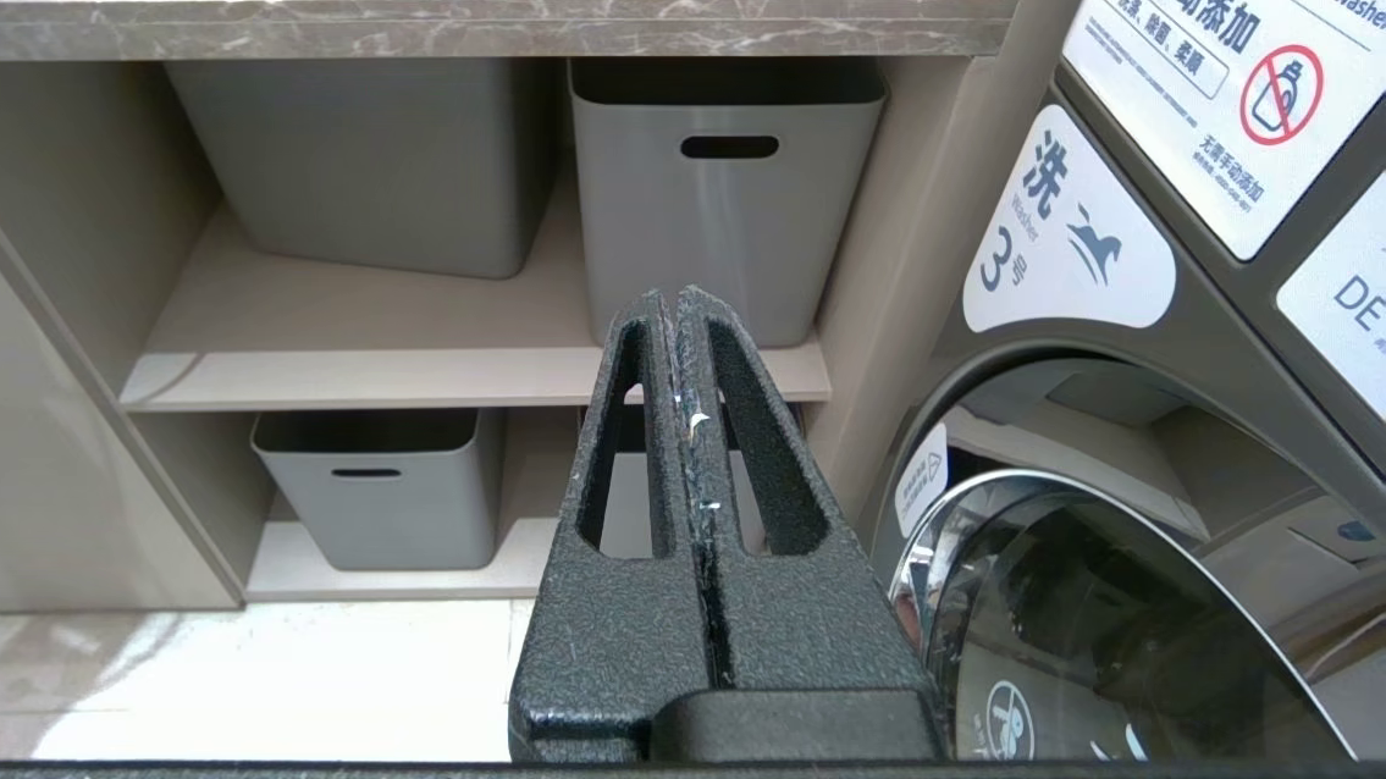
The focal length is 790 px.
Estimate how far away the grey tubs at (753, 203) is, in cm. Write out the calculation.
Real size ≈ 23.9 cm
Endpoints: (580, 203), (851, 203)
Size in the image = 851 − 580 = 271 px
Depth = focal length × real size / size in the image = 790 × 23.9 / 271 = 69.7 cm
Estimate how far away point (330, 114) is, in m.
0.768
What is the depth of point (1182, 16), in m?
0.323
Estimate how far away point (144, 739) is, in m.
0.987
